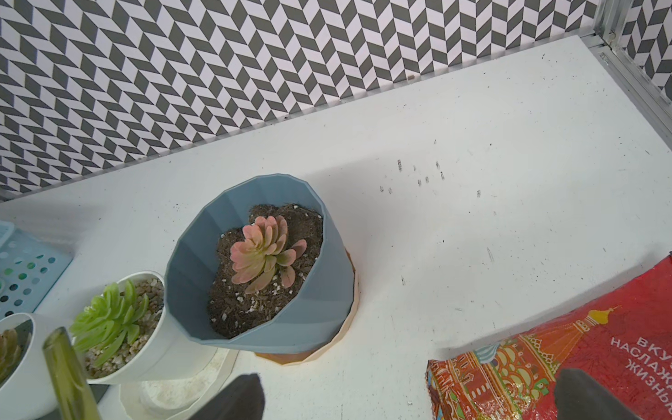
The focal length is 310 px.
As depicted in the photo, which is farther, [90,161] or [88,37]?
[90,161]

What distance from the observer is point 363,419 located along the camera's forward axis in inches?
10.74

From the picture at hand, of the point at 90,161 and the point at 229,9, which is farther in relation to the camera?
the point at 90,161

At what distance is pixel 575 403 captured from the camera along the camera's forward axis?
62 mm

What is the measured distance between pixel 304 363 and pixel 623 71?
0.536 m

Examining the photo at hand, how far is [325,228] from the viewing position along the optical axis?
22.8 cm

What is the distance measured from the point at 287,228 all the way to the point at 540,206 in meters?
0.266

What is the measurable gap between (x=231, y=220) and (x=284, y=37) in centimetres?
30.9

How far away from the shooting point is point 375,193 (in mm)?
396

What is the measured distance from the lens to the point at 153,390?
357 millimetres

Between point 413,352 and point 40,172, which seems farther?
point 40,172

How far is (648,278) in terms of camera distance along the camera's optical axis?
0.217 m

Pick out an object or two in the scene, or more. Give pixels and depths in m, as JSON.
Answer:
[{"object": "pink succulent", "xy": [260, 261], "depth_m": 0.256}, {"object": "red snack bag", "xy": [618, 372], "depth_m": 0.183}, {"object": "white pot", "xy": [118, 320], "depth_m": 0.293}]

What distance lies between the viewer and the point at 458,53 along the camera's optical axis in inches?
18.93

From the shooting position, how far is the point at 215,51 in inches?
19.55

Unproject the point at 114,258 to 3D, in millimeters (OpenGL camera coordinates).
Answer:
(-311, -65, -503)

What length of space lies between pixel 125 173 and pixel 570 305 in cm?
70.3

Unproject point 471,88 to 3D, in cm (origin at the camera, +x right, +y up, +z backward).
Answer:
(20.5, 17.1, -43.2)
